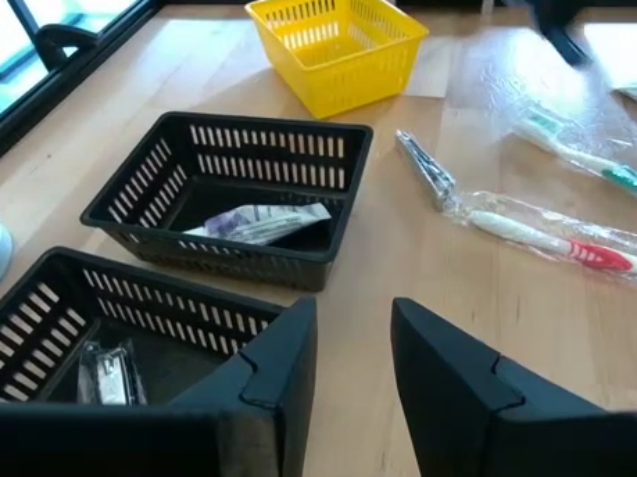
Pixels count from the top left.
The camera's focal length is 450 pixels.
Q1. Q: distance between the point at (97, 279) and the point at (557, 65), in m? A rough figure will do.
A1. Around 0.42 m.

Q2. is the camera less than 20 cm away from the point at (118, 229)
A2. Nope.

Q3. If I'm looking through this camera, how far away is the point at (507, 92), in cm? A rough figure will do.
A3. Around 39 cm.

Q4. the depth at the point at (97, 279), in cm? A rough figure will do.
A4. Around 24 cm.

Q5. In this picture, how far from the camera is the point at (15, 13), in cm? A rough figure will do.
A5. Around 248 cm.

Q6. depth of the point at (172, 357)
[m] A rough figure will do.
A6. Around 0.25 m.

